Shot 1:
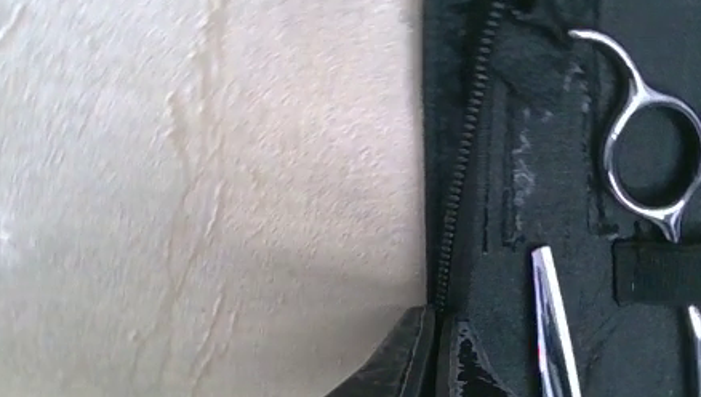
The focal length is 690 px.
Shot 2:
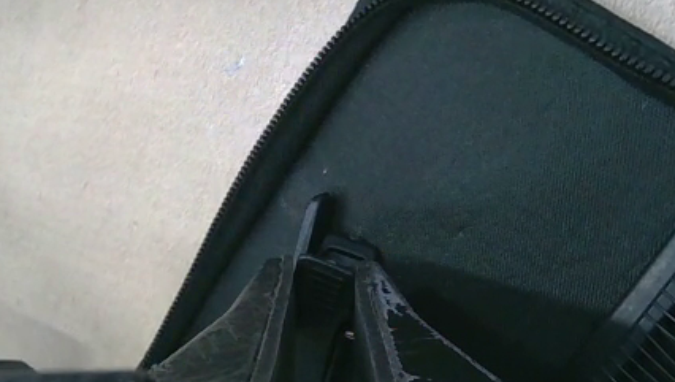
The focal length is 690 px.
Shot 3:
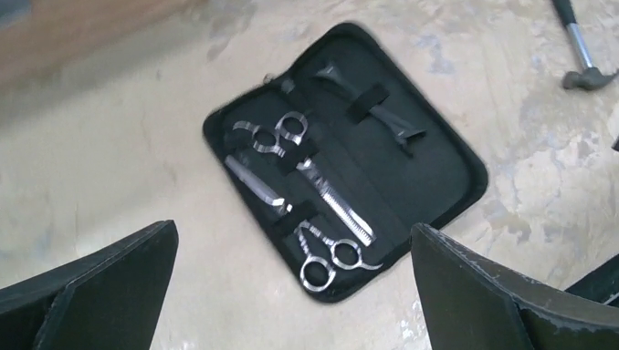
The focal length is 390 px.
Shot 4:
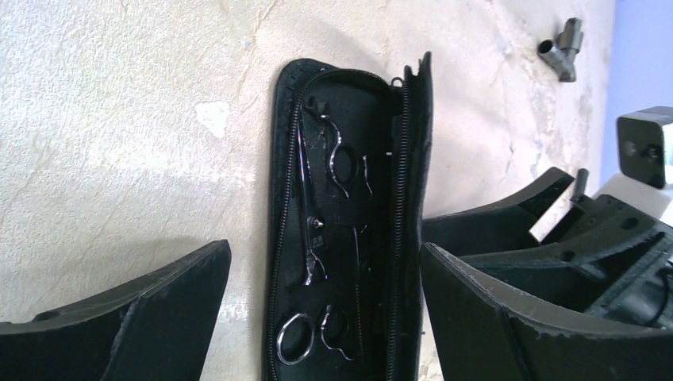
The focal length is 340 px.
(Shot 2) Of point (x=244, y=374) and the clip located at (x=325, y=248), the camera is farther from the clip located at (x=325, y=248).
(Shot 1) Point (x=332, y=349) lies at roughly 15.4 cm from the camera.
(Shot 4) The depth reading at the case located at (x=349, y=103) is 21.4 cm.
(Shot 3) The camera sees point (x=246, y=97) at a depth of 38.0 cm.
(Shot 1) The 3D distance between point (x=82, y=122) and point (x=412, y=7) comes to 6.5 cm.
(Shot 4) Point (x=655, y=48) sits 67.3 cm from the camera.
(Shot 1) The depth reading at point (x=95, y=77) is 13.6 cm.
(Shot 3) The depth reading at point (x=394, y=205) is 35.2 cm.
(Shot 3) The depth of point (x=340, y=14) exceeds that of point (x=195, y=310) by 12.2 cm.
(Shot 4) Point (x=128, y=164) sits 13.9 cm from the camera.
